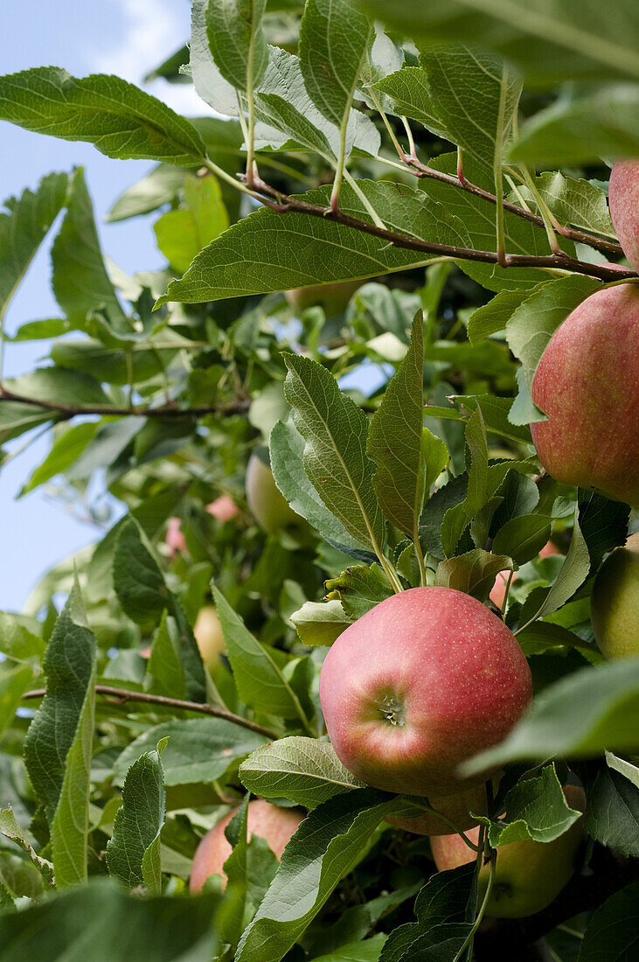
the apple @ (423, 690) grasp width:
2.9 in.
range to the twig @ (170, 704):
27.1 in.
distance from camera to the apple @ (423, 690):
17.5 in.
